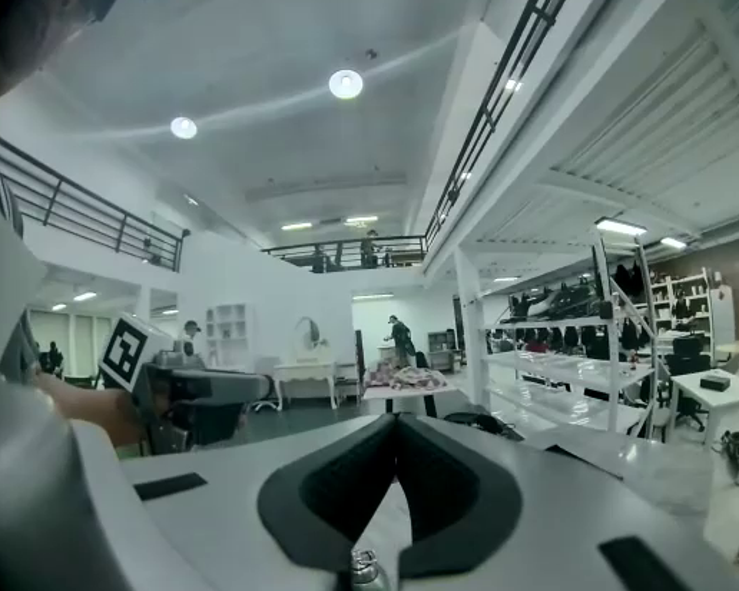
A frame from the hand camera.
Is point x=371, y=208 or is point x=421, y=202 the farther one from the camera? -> Point x=371, y=208.
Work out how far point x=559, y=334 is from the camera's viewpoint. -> 6.0 ft.
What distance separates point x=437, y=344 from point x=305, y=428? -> 15.3 ft.
